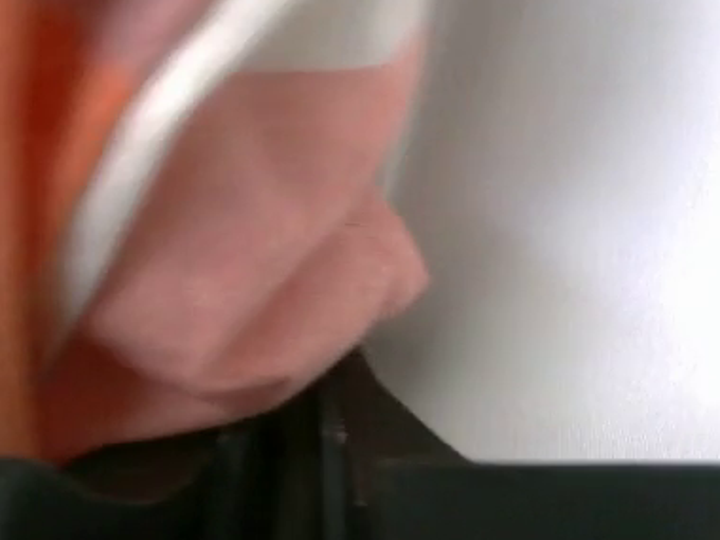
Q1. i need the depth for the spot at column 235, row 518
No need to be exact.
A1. 3 inches.

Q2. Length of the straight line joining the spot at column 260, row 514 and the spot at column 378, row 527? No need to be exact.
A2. 3 inches.

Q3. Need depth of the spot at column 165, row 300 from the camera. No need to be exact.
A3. 4 inches.

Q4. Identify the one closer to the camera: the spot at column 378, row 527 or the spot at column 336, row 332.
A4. The spot at column 378, row 527.

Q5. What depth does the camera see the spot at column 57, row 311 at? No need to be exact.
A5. 4 inches.

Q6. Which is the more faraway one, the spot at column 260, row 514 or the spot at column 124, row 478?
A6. The spot at column 260, row 514.

